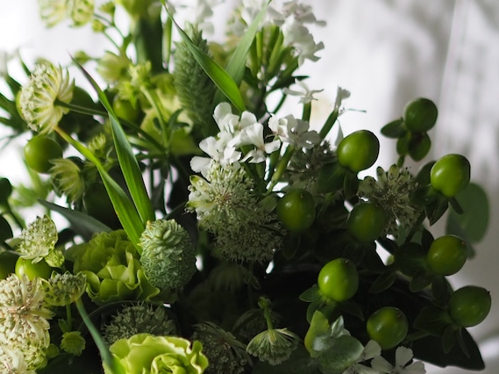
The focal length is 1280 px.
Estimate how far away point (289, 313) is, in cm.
45.1
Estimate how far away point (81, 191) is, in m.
0.450
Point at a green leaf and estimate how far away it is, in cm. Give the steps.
Location: (124, 156)
Endpoints: (77, 61), (150, 219)
Size in the image = √((150 − 77)² + (219 − 61)²) = 174 px
True size ≈ 5.7 cm
Distance from the camera = focal length × true size / size in the image = 1280 × 5.7 / 174 = 41.9 cm
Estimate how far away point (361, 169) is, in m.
0.425
